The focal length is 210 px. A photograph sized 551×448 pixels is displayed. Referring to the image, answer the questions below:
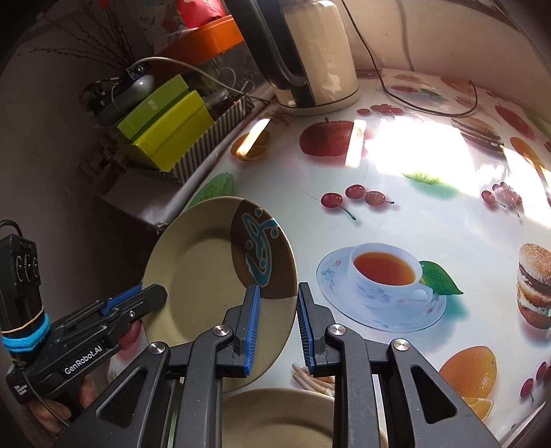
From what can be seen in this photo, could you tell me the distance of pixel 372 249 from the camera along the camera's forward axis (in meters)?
0.161

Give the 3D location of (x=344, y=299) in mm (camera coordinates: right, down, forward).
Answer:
(53, 50, 151)

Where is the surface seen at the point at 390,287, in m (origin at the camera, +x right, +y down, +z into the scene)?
(0.087, 0.041, 0.141)

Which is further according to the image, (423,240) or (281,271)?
(423,240)

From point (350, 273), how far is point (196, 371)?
135 mm

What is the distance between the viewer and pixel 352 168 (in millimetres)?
209

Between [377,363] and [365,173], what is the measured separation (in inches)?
7.27

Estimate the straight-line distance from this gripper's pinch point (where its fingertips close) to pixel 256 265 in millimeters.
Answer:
23

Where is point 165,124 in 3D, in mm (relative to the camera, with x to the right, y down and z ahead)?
(-187, -186, 289)

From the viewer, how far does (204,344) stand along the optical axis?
2.71 inches

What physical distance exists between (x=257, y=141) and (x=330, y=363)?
30.0 centimetres

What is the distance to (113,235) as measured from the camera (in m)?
0.764

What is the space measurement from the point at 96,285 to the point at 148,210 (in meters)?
0.731

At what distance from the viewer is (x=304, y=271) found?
175 millimetres

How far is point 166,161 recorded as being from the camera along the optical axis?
0.323 metres

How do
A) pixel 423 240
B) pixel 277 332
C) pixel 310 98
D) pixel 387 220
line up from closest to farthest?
1. pixel 277 332
2. pixel 423 240
3. pixel 387 220
4. pixel 310 98

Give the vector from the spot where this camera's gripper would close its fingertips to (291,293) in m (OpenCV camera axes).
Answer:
(0.008, -0.004, -0.016)

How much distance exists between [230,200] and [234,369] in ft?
0.400

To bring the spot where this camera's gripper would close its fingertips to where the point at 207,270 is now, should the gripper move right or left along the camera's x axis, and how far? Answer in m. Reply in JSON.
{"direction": "left", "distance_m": 0.053}

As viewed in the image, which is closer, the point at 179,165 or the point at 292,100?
the point at 292,100

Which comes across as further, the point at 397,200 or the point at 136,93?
the point at 136,93

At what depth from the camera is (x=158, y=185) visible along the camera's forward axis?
368mm

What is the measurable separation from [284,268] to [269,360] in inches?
2.13

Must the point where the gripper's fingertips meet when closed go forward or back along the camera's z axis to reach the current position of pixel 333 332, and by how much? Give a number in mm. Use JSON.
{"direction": "back", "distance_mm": 54}

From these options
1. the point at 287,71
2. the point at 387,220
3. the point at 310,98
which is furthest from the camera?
the point at 310,98

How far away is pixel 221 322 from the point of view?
0.134 metres

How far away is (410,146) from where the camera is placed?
7.61 inches
